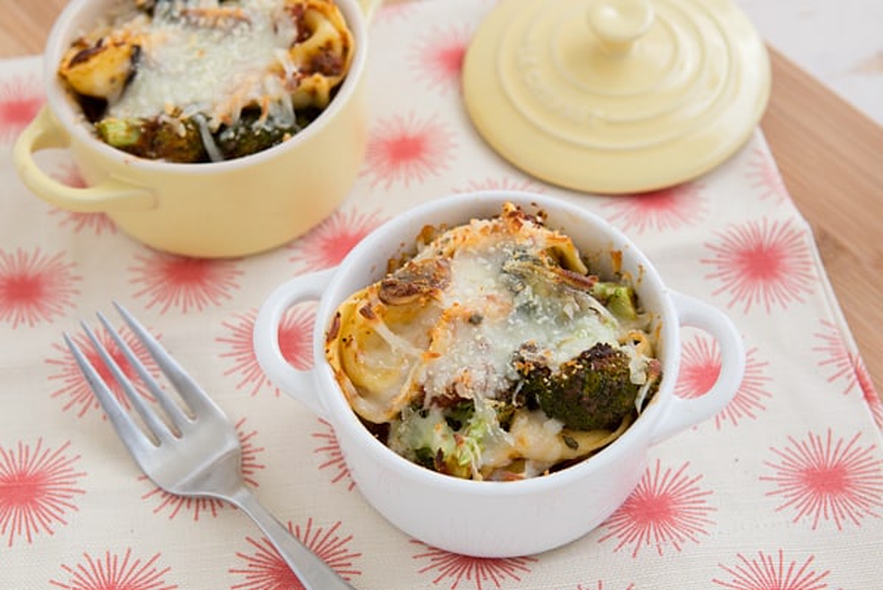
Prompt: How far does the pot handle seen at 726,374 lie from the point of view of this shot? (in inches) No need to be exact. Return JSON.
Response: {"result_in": 18}

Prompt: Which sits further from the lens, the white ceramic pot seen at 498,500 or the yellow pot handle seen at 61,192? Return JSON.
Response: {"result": "yellow pot handle"}

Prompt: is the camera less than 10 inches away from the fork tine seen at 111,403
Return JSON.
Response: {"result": false}

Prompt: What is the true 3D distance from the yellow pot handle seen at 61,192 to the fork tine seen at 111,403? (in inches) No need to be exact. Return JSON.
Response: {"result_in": 3}

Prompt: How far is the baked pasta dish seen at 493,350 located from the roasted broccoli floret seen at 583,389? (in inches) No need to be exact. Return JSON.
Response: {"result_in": 1}

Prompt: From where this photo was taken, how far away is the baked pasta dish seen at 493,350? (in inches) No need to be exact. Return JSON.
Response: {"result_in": 18}

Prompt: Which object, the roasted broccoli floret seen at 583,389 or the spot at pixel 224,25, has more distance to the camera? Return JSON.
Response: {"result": "spot at pixel 224,25"}

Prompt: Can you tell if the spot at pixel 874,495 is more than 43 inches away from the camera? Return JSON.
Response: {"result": false}

